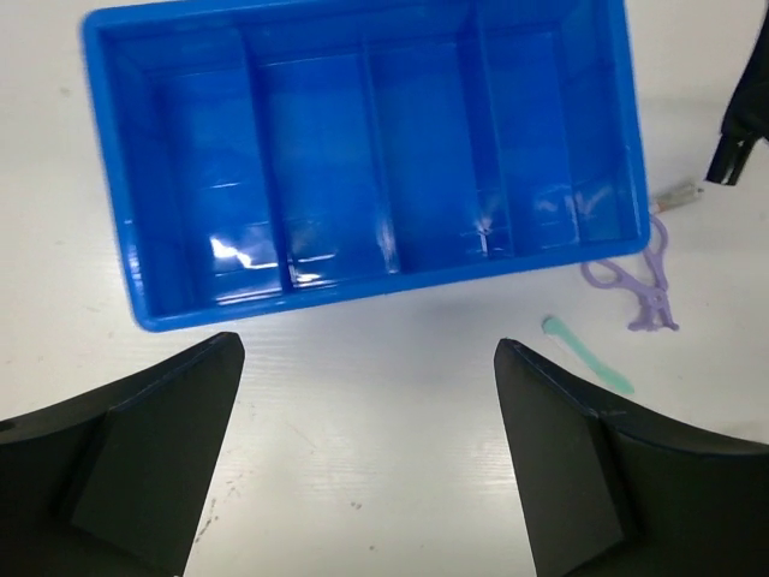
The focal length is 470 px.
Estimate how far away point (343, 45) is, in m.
0.36
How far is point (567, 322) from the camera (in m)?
0.41
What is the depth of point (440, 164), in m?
0.39
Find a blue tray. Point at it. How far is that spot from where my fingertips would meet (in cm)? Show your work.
Where the fingertips would meet: pixel (365, 345), depth ≈ 14.9 cm
Blue tray: pixel (308, 153), depth ≈ 37.7 cm
Ahead = object depth - fingertip depth = 37.7 - 14.9 = 22.8 cm
Right of the fingertips ≈ -5.5 cm
Down from the fingertips ≈ -12.8 cm
Distance = √(ahead² + right² + down²) = √(22.8² + (-5.5)² + (-12.8)²) = 26.7 cm
